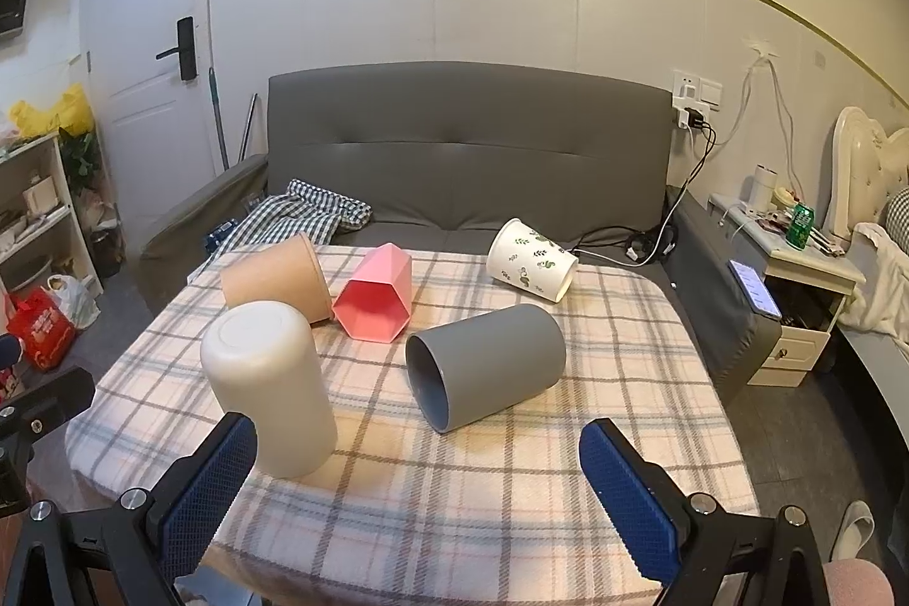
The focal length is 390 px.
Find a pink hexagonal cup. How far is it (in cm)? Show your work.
Location: (372, 306)
Edges: (351, 338), (410, 256)
Span in pixels = √((410 - 351)² + (338 - 256)²) = 101 px
True span ≈ 9.6 cm
Distance from the camera = focal length × true span / span in pixels = 390 × 9.6 / 101 = 37.1 cm
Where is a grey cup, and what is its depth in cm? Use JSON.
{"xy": [470, 369], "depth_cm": 23.4}
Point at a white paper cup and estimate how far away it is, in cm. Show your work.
Location: (522, 258)
Edges: (494, 242), (571, 281)
Span in pixels = √((571 - 494)² + (281 - 242)²) = 86 px
True span ≈ 8.7 cm
Distance from the camera = focal length × true span / span in pixels = 390 × 8.7 / 86 = 39.5 cm
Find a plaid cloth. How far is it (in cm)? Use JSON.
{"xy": [474, 534], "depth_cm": 19.9}
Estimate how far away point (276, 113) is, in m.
1.002
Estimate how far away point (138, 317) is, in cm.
123.5
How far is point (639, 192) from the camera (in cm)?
86.0
